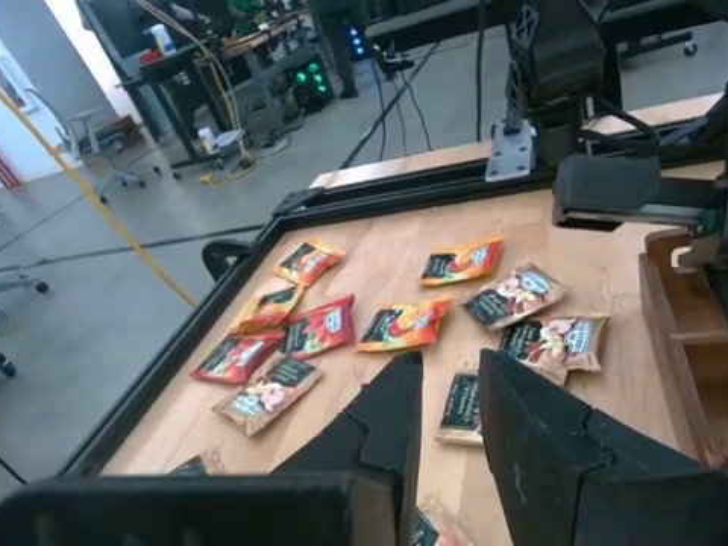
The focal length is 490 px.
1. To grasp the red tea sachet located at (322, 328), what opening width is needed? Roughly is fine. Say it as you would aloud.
sixty-eight millimetres
